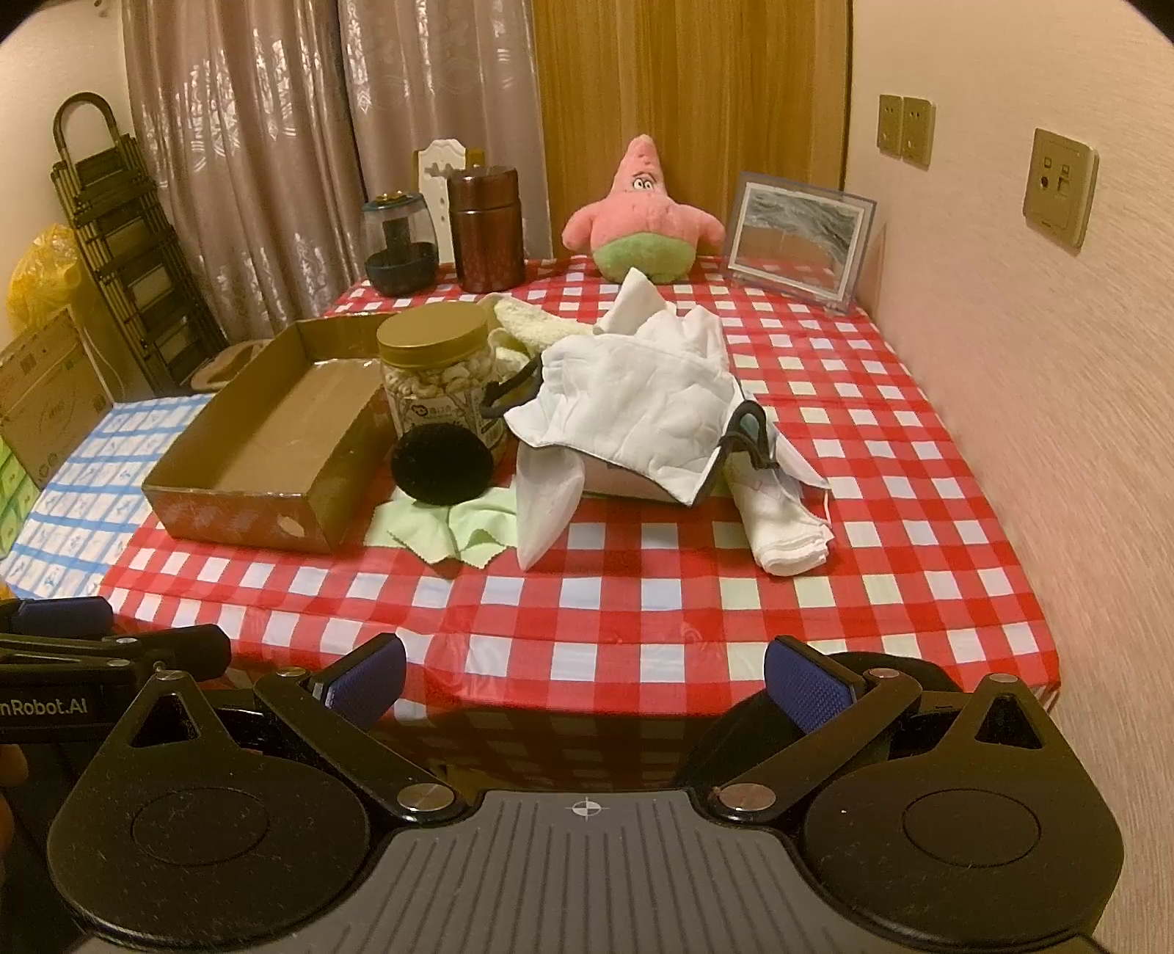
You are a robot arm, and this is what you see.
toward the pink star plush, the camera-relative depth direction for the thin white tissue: farther
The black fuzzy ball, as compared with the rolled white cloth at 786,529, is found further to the left in the image.
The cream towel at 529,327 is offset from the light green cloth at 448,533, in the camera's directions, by 5.2 cm to the right, 18.6 cm up and 7.8 cm forward.
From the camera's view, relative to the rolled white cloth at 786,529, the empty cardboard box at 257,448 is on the left.
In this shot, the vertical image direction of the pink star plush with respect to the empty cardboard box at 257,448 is up.
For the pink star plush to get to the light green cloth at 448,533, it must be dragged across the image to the left.
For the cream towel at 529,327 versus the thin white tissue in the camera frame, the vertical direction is up.
